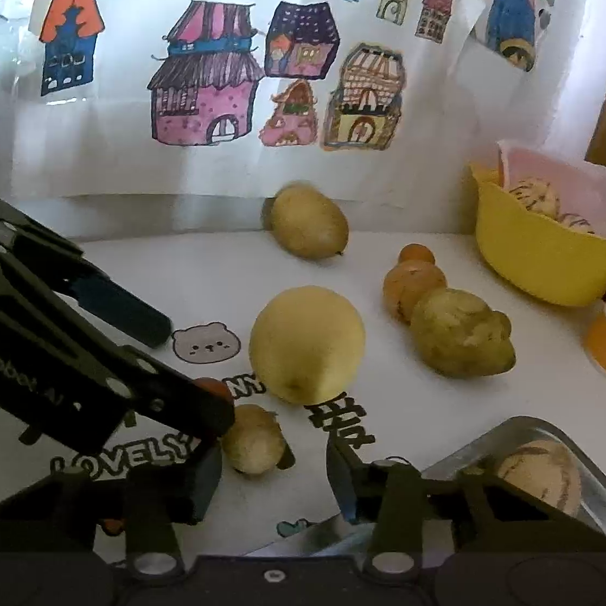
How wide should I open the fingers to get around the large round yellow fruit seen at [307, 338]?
5.3 cm.
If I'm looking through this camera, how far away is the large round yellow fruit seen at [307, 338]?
17.6 cm.
